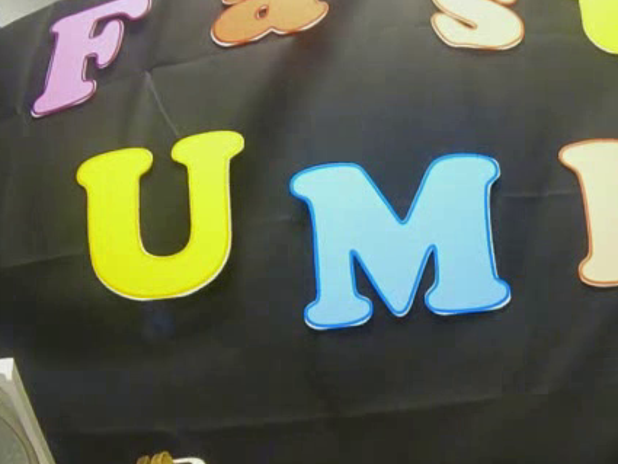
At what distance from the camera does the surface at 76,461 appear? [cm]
76.1
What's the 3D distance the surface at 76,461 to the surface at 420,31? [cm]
114.9
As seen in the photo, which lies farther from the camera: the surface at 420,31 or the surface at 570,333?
surface at 420,31
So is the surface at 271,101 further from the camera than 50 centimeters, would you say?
Yes
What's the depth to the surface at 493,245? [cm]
74.0
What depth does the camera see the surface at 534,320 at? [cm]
71.0
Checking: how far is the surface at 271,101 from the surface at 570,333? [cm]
70.2
